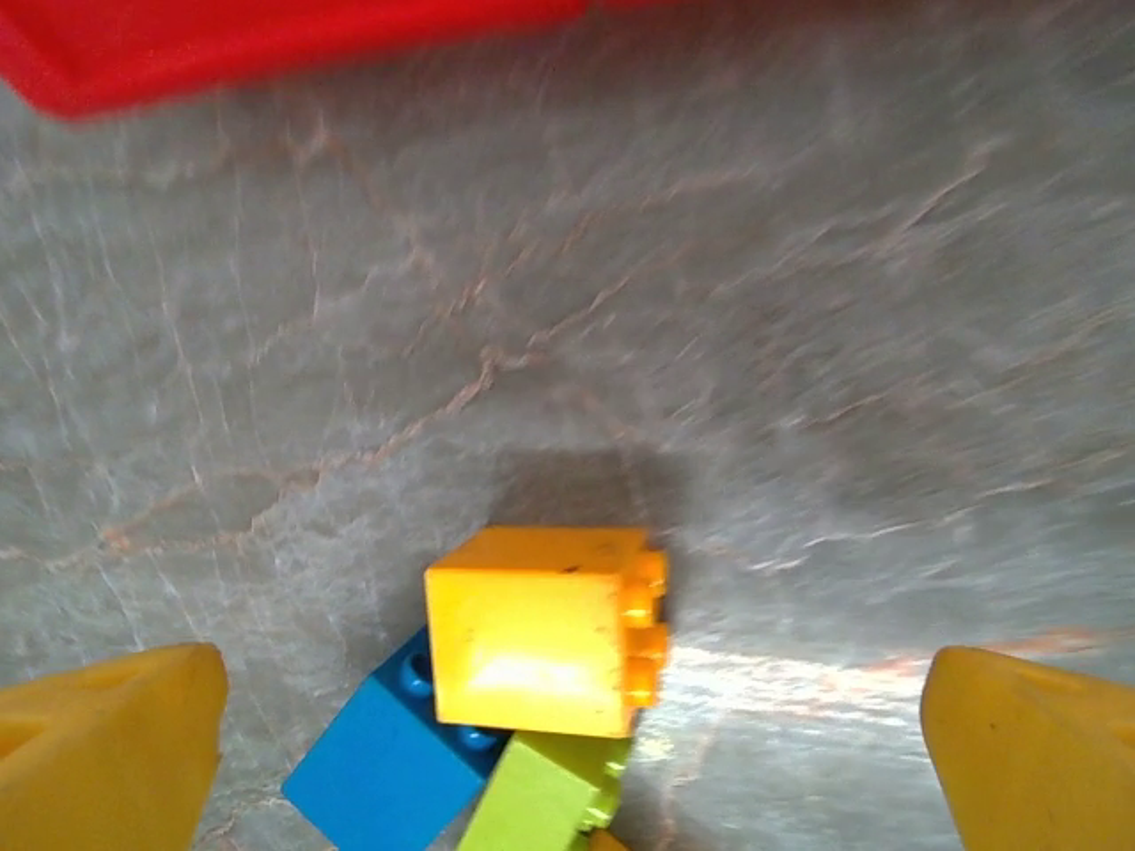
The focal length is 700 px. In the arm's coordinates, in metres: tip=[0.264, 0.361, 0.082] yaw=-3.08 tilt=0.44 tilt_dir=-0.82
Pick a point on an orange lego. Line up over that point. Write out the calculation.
Orange lego: at (545, 630)
Spot straight below the gripper: (632, 590)
Error right in the picture ≈ -0.015 m
Error up in the picture ≈ -0.007 m
Picture right, in the arm's axes = (cos(yaw), sin(yaw)) = (cos(-3.08), sin(-3.08)) = (-0.998, -0.062)
Picture up, in the arm's axes = (-sin(yaw), cos(yaw)) = (0.062, -0.998)
Move = error right · picture right + error up · picture up = -0.015 · (-0.998, -0.062) + (-0.007) · (0.062, -0.998) = (0.015, 0.008) m
Goal = tip + move = (0.264, 0.361) + (0.015, 0.008) = (0.279, 0.369) m
Length of the move = √(0.015² + 0.008²) = 0.017 m
Lined up before moving (within 0.02 m)? 0.017 < 0.02, so yes
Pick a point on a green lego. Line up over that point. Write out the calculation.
Green lego: at (554, 789)
Spot straight below the gripper: (632, 590)
Error right in the picture ≈ -0.014 m
Error up in the picture ≈ -0.039 m
Picture right, in the arm's axes = (cos(yaw), sin(yaw)) = (cos(-3.08), sin(-3.08)) = (-0.998, -0.062)
Picture up, in the arm's axes = (-sin(yaw), cos(yaw)) = (0.062, -0.998)
Move = error right · picture right + error up · picture up = -0.014 · (-0.998, -0.062) + (-0.039) · (0.062, -0.998) = (0.012, 0.040) m
Goal = tip + move = (0.264, 0.361) + (0.012, 0.040) = (0.276, 0.401) m
Length of the move = √(0.012² + 0.040²) = 0.042 m
Lined up before moving (within 0.02 m)? 0.042 ≥ 0.02, so no
